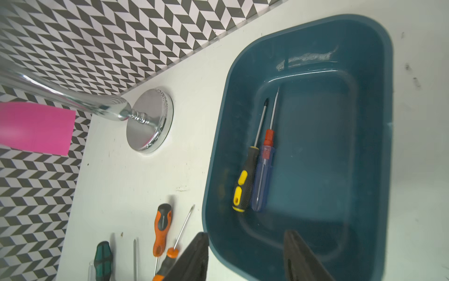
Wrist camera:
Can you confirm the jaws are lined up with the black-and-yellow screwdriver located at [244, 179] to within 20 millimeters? no
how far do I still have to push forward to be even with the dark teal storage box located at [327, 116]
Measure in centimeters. 12.9
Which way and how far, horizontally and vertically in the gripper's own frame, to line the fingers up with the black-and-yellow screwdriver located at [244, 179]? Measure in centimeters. right by 1.0 / down by 4.2
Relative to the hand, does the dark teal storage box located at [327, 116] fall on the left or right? right
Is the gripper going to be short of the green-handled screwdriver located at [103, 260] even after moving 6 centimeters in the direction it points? yes
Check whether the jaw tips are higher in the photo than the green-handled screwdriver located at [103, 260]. yes
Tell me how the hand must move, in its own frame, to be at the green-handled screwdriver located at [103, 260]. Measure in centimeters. left by 27.7 / down by 25.8 / forward by 12.8
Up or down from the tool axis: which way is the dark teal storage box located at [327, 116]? up
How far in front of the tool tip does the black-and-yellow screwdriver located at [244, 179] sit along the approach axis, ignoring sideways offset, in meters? 0.103
